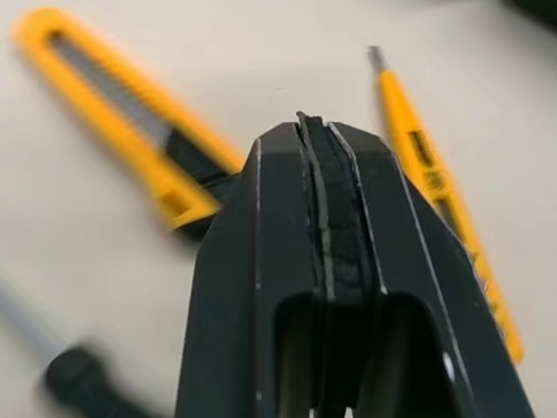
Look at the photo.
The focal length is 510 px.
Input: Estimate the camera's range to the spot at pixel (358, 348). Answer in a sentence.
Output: The camera is separated from the spot at pixel (358, 348) by 6.2 cm.
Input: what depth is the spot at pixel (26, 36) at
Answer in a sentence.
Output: The range from the camera to the spot at pixel (26, 36) is 18.0 cm.
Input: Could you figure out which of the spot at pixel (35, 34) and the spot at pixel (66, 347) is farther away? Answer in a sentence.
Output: Of the spot at pixel (35, 34) and the spot at pixel (66, 347), the one sitting further away is the spot at pixel (35, 34).
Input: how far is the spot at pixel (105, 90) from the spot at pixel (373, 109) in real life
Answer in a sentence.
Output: The actual distance between the spot at pixel (373, 109) and the spot at pixel (105, 90) is close to 9.0 cm.
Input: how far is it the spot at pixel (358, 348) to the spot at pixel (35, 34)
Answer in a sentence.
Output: The actual distance between the spot at pixel (358, 348) and the spot at pixel (35, 34) is close to 17.1 cm.
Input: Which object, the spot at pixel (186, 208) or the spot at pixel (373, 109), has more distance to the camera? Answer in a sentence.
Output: Comparing the spot at pixel (186, 208) with the spot at pixel (373, 109), the object at greater depth is the spot at pixel (373, 109).
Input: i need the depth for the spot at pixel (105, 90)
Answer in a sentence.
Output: In camera coordinates, the spot at pixel (105, 90) has a depth of 16.7 cm.
